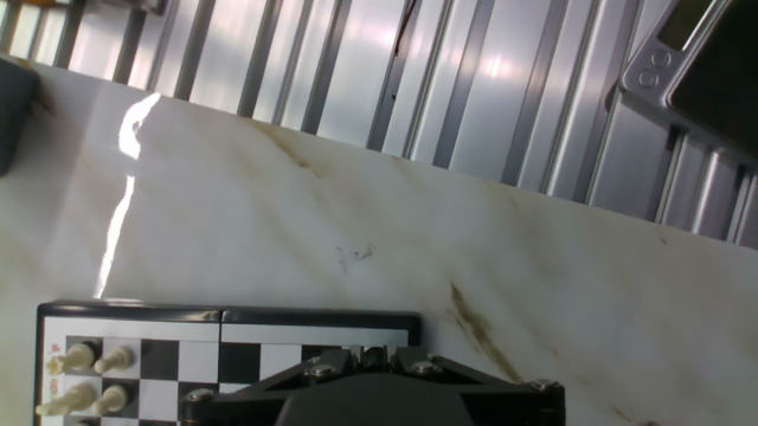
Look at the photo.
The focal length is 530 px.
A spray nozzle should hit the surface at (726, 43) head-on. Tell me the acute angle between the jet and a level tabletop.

88 deg.

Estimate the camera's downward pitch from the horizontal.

84 deg.

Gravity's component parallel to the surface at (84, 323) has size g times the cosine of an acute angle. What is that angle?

88 deg.

